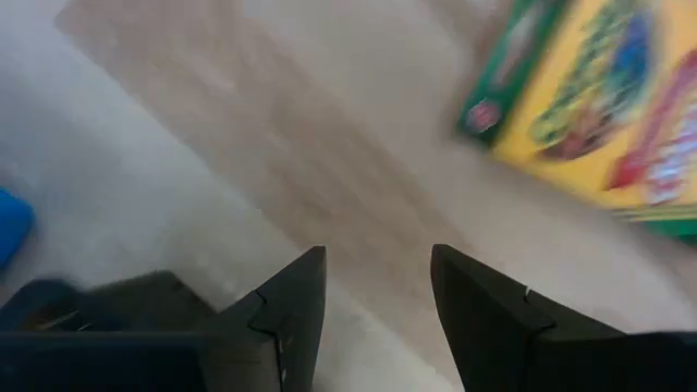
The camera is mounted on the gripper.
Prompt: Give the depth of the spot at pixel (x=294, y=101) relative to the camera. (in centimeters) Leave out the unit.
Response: 12.2

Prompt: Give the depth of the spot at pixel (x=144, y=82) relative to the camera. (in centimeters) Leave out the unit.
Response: 11.8

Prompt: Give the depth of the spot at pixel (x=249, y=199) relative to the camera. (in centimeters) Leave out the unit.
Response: 12.6

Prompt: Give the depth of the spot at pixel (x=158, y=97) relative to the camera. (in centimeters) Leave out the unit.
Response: 11.9

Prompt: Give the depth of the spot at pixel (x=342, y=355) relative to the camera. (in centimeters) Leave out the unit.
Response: 13.8

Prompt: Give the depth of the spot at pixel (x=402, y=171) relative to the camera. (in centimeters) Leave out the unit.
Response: 12.8

